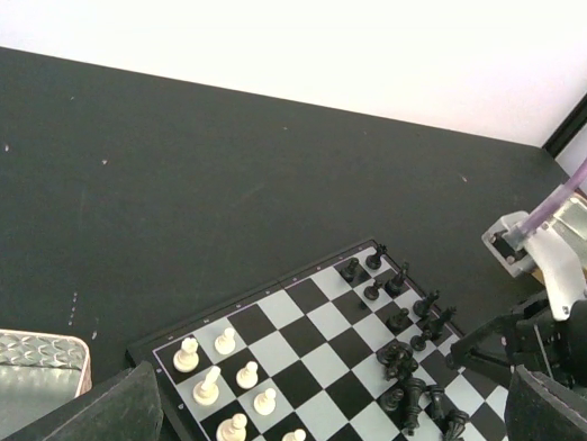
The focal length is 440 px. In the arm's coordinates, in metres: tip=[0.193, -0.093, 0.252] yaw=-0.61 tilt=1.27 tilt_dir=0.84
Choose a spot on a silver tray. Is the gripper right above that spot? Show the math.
Silver tray: pixel (21, 362)
Going straight down, the gripper lands: below the image
Offset right in the image ≈ -0.136 m
Offset up in the image ≈ 0.106 m
Image right, in the arm's axes = (cos(yaw), sin(yaw)) = (cos(-0.61), sin(-0.61)) = (0.820, -0.573)
Image up, in the arm's axes = (-sin(yaw), cos(yaw)) = (0.573, 0.820)
Move = offset right × image right + offset up × image up = -0.136 × (0.820, -0.573) + 0.106 × (0.573, 0.820) = (-0.051, 0.165) m
Goal = tip + move = (0.193, -0.093) + (-0.051, 0.165) = (0.142, 0.072) m
Distance to move = √((-0.051)² + 0.165²) = 0.173 m
Lined up (within 0.02 m)? 0.173 ≥ 0.02, so no
